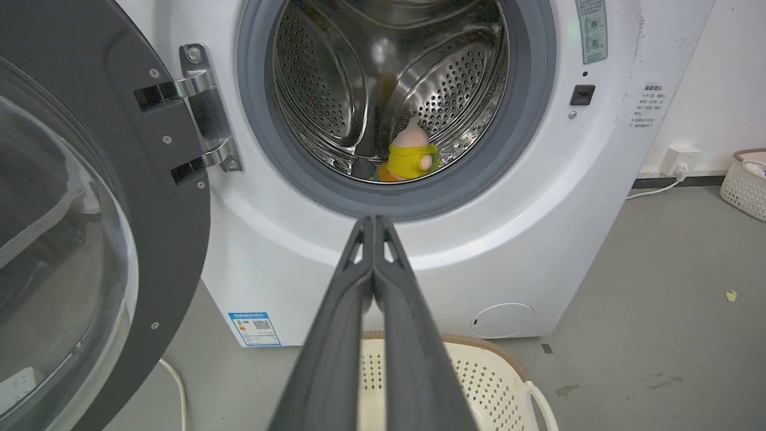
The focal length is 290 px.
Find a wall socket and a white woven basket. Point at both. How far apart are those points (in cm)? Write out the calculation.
Wall socket: at (682, 153), depth ~ 90.1 cm
White woven basket: at (501, 391), depth ~ 43.5 cm
Difference across the image ~ 92.6 cm
Depth difference = 90.1 - 43.5 = 46.6 cm
Distance = sqrt(difference across the image**2 + depth difference**2) = sqrt(92.6**2 + 46.6**2) = 103.7 cm
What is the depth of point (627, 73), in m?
0.290
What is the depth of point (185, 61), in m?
0.292
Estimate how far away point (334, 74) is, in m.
0.663
